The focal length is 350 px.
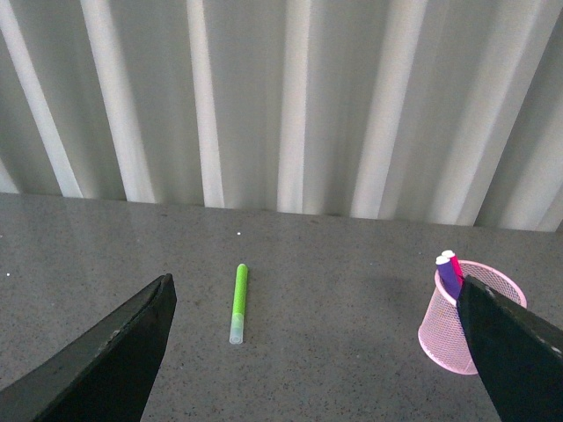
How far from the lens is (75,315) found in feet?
1.46

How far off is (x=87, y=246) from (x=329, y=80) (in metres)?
0.47

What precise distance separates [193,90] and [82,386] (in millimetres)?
606

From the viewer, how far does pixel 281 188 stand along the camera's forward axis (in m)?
0.67

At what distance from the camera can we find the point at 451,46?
1.759ft

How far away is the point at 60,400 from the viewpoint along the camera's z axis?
57 mm

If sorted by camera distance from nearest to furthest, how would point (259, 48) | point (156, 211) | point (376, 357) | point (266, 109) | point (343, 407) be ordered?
point (343, 407), point (376, 357), point (259, 48), point (266, 109), point (156, 211)

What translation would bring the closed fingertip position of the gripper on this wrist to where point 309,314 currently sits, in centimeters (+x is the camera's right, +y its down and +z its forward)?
(2.8, 10.9, 36.3)

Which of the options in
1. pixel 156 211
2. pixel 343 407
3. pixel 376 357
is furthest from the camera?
pixel 156 211

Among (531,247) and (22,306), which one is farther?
(531,247)

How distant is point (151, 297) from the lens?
8.5 centimetres

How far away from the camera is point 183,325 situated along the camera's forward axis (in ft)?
1.43

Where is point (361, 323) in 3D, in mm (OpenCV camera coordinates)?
(104, 140, 454)

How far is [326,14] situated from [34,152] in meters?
0.60

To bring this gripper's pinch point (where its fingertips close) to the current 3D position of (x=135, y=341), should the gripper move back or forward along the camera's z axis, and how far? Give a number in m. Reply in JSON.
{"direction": "back", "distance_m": 0.025}

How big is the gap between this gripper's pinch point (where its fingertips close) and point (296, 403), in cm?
30.9

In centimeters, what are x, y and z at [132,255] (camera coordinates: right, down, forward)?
(-23.6, 6.2, 55.4)

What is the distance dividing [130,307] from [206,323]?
15.06 inches

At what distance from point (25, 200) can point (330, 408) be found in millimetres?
683

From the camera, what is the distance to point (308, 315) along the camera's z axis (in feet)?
1.52

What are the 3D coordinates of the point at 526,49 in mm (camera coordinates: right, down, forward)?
(352, -239, 500)

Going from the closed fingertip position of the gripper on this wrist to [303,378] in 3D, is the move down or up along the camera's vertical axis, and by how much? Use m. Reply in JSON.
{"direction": "down", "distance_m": 0.157}

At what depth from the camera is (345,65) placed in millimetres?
550

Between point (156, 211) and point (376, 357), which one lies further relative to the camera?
point (156, 211)

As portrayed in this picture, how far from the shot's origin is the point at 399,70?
52.6 cm

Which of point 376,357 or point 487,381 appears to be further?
point 376,357

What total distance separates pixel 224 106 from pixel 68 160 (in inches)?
12.36
